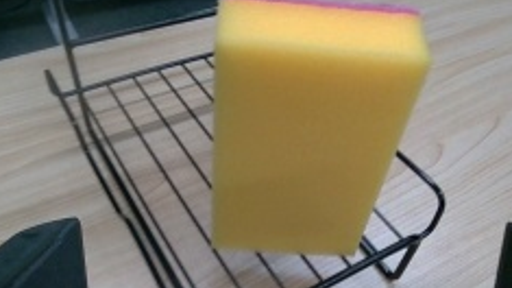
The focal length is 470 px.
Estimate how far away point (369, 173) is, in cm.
18.4
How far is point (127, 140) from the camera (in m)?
0.32
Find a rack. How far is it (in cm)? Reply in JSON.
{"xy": [140, 114], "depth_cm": 33.8}
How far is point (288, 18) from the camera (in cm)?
15.3
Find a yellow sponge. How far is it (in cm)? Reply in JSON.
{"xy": [323, 62], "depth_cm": 14.9}
